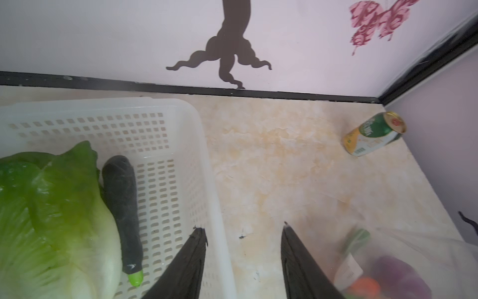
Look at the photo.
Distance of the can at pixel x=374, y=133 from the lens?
36.9 centimeters.
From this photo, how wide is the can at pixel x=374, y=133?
6.4 centimeters.
